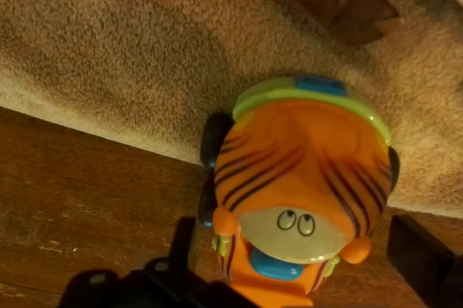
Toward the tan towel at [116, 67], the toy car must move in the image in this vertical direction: up.
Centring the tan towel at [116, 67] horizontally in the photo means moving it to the right.
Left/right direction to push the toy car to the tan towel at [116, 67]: left.
